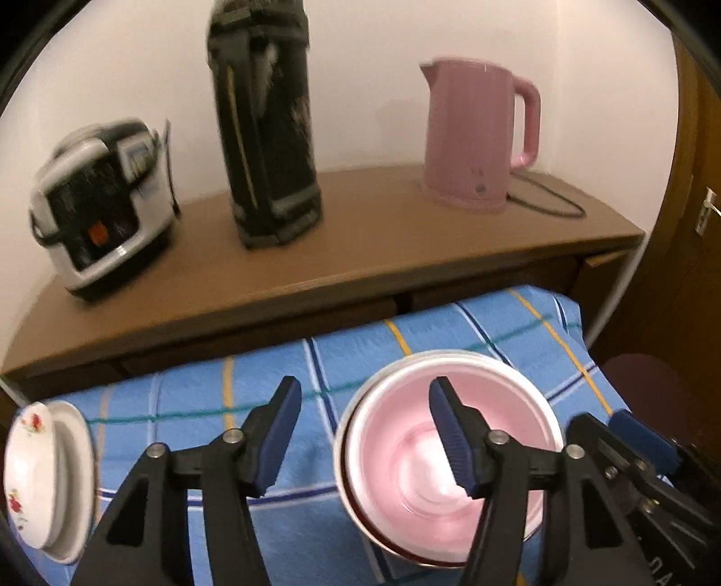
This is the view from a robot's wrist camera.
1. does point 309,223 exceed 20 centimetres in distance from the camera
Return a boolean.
true
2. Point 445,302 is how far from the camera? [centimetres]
The depth is 31.0 centimetres.
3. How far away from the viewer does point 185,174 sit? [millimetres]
Depth: 446 millimetres.
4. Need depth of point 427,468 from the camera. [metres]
About 0.159 metres.
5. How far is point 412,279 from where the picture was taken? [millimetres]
Roughly 273 millimetres.
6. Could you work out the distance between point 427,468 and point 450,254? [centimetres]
About 21.0 centimetres.
